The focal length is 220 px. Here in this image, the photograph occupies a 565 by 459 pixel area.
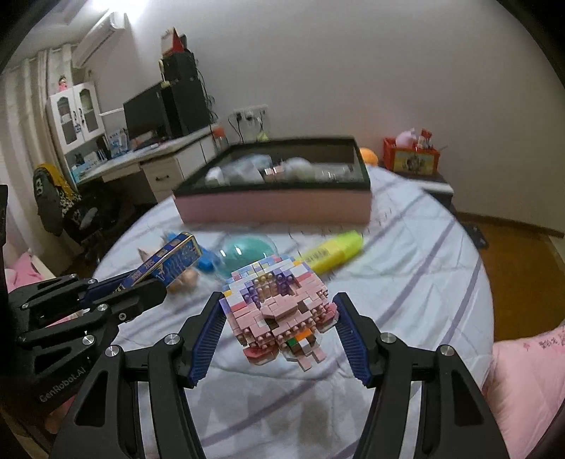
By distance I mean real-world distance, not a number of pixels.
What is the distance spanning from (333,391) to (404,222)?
0.219 m

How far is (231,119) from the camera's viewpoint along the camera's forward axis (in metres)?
1.312

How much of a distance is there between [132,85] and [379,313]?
2264mm

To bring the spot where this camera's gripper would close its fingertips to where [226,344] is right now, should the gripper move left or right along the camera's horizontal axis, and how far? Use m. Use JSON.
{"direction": "left", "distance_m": 0.043}

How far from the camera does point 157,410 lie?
0.132 feet

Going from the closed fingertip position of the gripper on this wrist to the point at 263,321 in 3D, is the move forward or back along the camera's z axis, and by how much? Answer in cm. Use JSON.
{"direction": "back", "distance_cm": 3.9}

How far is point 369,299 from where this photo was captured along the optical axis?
0.173 meters

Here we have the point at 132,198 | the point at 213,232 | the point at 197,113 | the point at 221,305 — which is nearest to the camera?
the point at 221,305

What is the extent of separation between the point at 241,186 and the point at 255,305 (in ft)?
0.660

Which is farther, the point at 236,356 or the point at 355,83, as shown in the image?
the point at 355,83

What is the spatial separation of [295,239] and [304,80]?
125.9cm

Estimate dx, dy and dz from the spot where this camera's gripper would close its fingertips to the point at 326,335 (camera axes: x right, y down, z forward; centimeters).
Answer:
(3.6, 3.6, 2.7)

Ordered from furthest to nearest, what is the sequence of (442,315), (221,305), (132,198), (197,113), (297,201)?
(132,198) → (197,113) → (297,201) → (442,315) → (221,305)

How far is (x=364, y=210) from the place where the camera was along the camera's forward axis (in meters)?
0.247

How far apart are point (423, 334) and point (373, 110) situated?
1351 mm

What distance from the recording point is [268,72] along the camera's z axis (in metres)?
1.048

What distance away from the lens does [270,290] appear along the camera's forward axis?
10.7cm

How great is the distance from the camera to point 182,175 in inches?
42.34

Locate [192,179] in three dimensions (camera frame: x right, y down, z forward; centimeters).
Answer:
(-14.6, -10.7, 34.2)

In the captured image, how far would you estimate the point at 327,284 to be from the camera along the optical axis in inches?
7.75

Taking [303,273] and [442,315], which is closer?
[303,273]

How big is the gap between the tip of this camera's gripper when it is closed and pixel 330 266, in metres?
0.093

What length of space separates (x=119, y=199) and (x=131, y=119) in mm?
772

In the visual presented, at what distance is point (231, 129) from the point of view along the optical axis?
1.353 metres

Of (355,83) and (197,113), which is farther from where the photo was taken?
(197,113)

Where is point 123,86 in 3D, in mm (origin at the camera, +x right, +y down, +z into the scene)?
(-1429, -1441, 1222)

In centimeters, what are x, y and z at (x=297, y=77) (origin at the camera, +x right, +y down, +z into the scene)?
(11.7, -99.6, 104.1)
